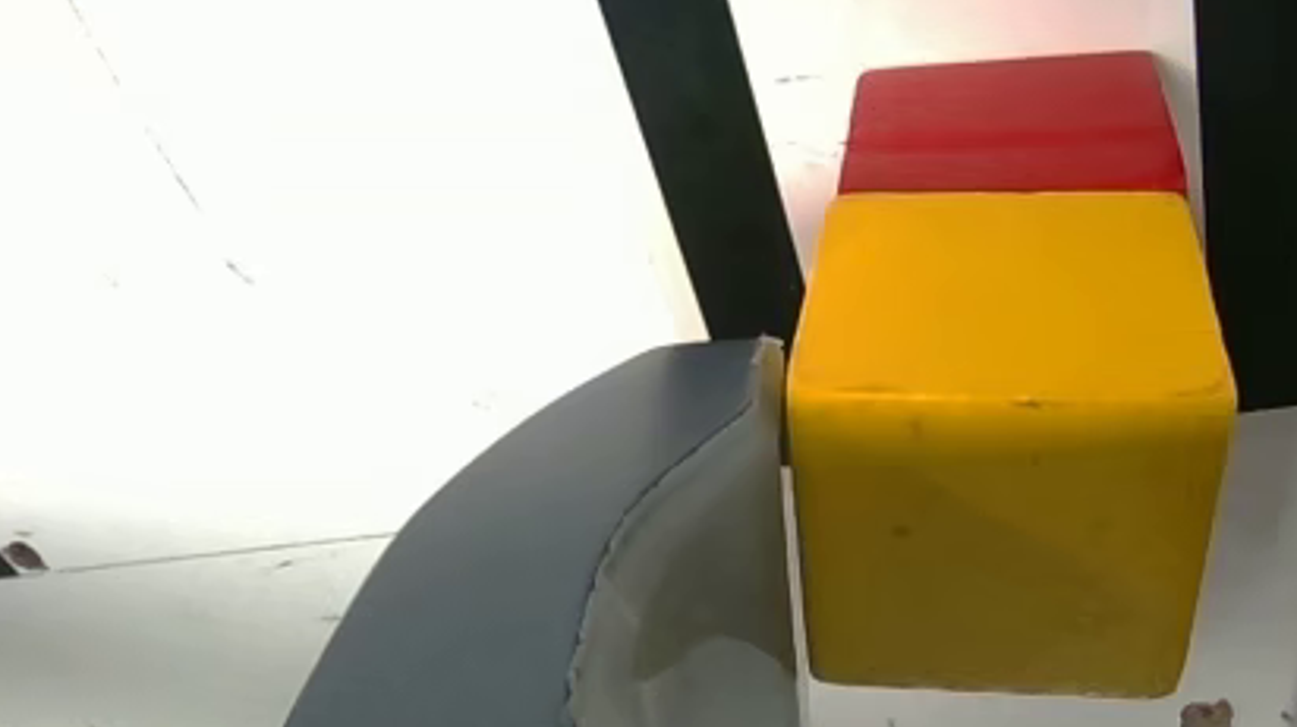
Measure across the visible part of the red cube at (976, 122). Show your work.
True span ≈ 4.0 cm
Edges: (851, 122), (1172, 122)
Apparent span = 1172 − 851 = 321 px
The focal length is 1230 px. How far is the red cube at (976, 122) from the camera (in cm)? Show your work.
Depth = focal length × true span / apparent span = 1230 × 4.0 / 321 = 15.3 cm
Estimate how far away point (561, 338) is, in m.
0.21
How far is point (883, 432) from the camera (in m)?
0.11
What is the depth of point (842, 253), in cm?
13.0
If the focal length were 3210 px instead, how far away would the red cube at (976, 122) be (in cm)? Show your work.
Depth = focal length × true span / apparent span = 3210 × 4.0 / 321 = 40.0 cm
